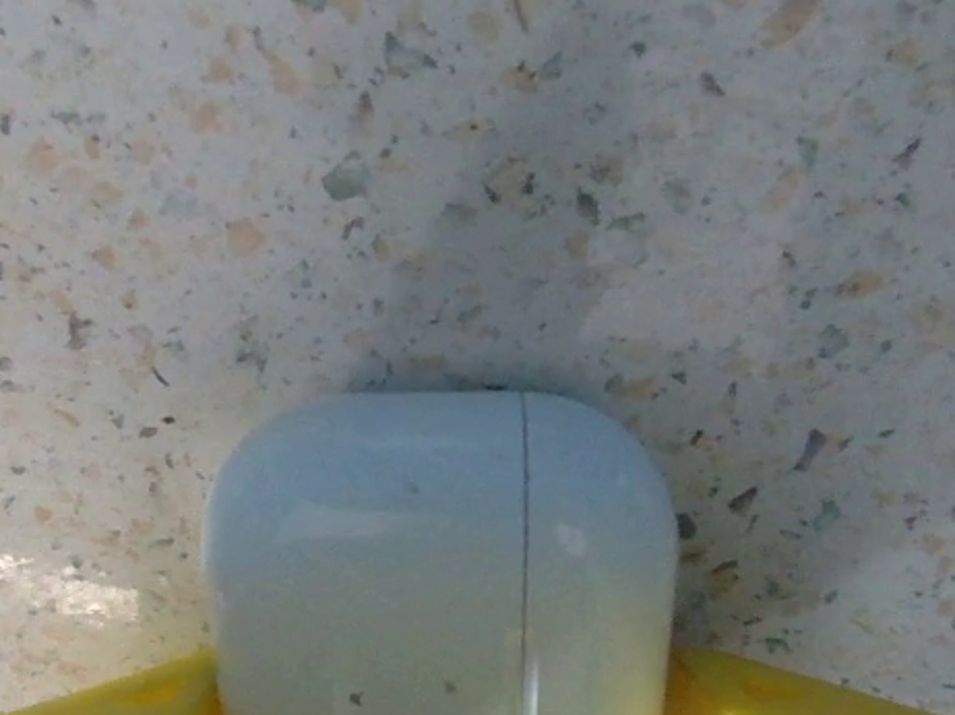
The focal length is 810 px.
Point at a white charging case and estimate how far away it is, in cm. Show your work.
Pixel: (445, 567)
Edges: (216, 635), (668, 635)
Apparent size = 668 - 216 = 452 px
Actual size ≈ 4.1 cm
Depth = focal length · actual size / apparent size = 810 · 4.1 / 452 = 7.3 cm
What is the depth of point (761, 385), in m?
0.08
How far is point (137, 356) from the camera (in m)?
0.08
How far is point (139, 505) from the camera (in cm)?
8.9
